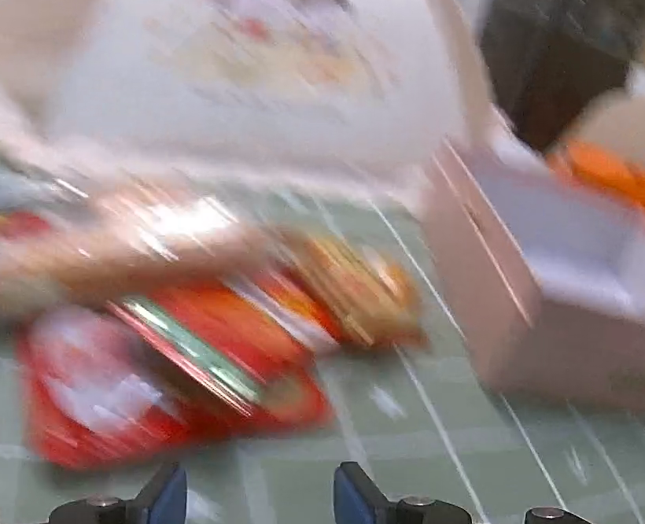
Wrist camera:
- red packet position in the image: <144, 404>
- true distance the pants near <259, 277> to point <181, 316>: not in this picture
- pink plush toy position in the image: not in the image
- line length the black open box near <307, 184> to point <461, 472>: not in this picture
- red-and-green packet position in the image: <222, 341>
- proximity winner point <307, 101> vs the small yellow biscuit pack: the small yellow biscuit pack
